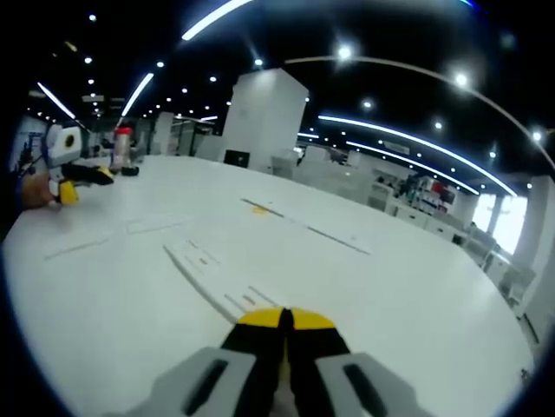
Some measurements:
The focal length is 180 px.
Seen from the camera, point (214, 71) lies further off than point (331, 182) by about 5.3 feet.
Taking depth into account, point (331, 182) and point (214, 71) are 12.3 feet apart.
Point (250, 148) lies at roughly 9.2 feet from the camera.
Point (339, 126) is at a depth of 15.3 feet.
Of point (430, 163) and point (258, 97), the one with the larger depth is point (430, 163).
The estimated depth of point (202, 128) from the camera is 15.2 feet.
